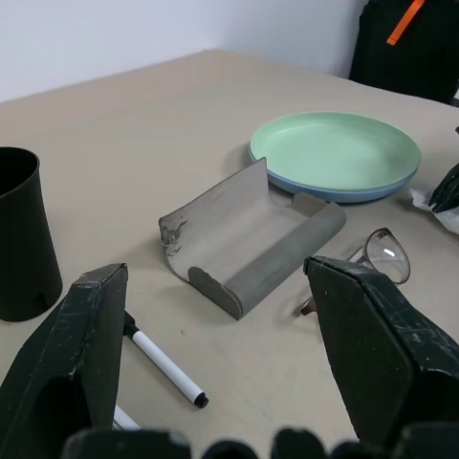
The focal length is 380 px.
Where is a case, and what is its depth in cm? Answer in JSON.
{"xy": [251, 248], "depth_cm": 32.9}
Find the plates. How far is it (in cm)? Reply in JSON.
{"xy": [337, 154], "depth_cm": 45.1}
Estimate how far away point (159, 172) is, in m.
0.441
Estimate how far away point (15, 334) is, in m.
0.271
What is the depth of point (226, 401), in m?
0.231
